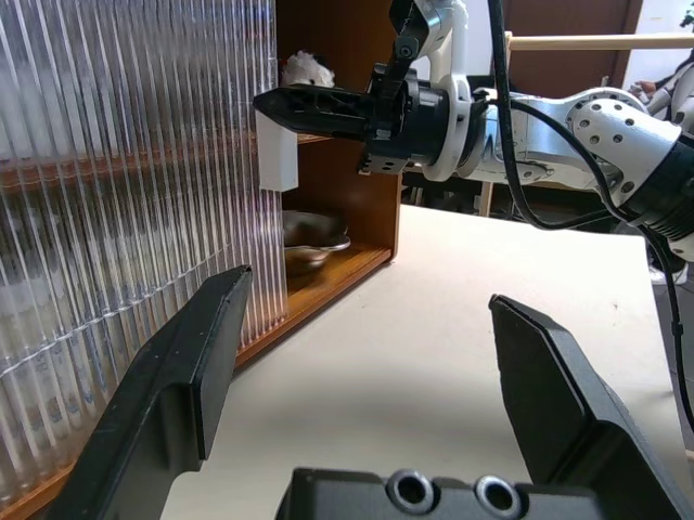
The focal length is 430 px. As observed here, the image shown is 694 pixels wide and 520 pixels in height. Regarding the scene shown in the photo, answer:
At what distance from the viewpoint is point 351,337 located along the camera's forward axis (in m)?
0.367

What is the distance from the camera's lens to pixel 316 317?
395 mm

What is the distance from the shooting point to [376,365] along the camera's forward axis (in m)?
0.332

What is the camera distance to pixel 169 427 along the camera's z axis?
68 millimetres

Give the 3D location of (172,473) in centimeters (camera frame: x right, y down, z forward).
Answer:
(-2.9, 3.6, 7.2)

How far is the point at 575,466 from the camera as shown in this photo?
0.239 feet

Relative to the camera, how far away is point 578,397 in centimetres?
7.2

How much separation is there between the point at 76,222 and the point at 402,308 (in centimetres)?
28.8

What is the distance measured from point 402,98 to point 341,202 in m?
0.267

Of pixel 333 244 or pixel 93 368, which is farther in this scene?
pixel 333 244

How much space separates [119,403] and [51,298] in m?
0.168

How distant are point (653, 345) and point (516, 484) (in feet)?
1.281

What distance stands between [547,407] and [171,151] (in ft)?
0.730

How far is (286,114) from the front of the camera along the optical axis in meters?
0.255

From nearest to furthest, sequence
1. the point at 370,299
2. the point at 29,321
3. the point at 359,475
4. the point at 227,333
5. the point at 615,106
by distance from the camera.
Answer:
1. the point at 359,475
2. the point at 227,333
3. the point at 29,321
4. the point at 615,106
5. the point at 370,299

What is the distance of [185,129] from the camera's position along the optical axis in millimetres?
239

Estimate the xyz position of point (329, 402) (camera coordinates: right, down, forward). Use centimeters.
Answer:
(-1.1, 9.7, 29.3)

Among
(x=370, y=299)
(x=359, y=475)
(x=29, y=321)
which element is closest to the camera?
(x=359, y=475)

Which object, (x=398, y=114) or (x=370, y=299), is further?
(x=370, y=299)

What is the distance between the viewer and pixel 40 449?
8.16 inches

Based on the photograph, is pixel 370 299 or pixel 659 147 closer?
pixel 659 147

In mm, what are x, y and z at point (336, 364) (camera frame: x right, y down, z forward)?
(-7, 80, 331)

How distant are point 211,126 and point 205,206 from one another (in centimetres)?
4.8
